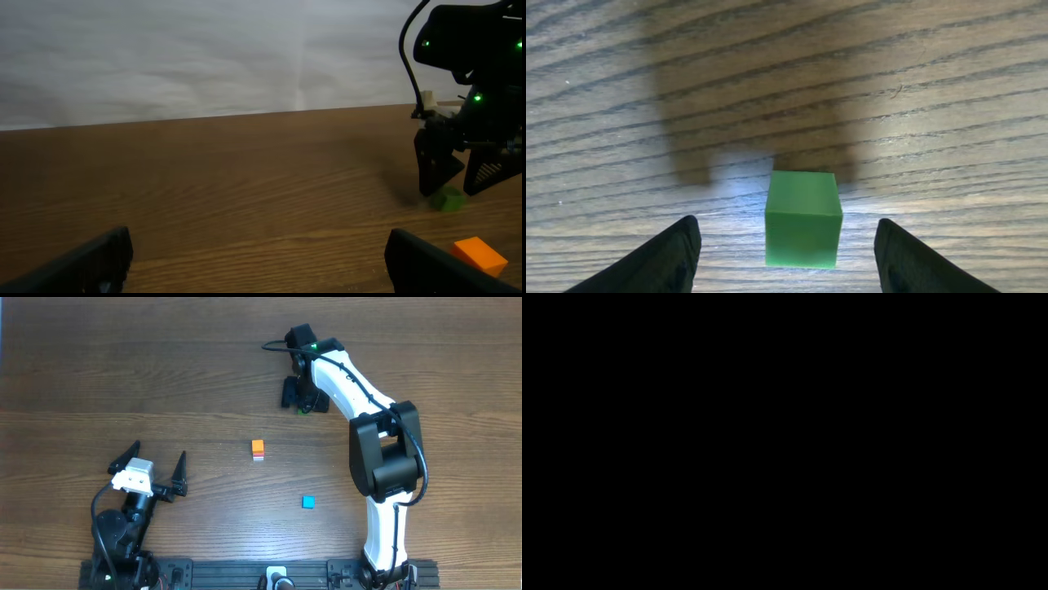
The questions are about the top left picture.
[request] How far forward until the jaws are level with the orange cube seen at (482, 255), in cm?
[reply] 9 cm
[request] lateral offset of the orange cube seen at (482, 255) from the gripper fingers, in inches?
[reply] 7 in right
